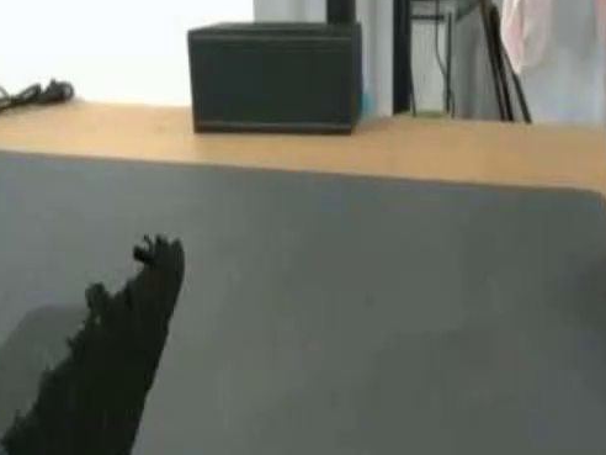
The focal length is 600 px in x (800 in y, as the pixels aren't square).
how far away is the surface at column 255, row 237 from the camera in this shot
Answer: 19.7 inches
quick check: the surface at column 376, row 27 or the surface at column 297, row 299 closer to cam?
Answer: The surface at column 297, row 299
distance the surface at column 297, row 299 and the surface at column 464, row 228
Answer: 6.5 inches
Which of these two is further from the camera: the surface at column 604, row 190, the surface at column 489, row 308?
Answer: The surface at column 604, row 190
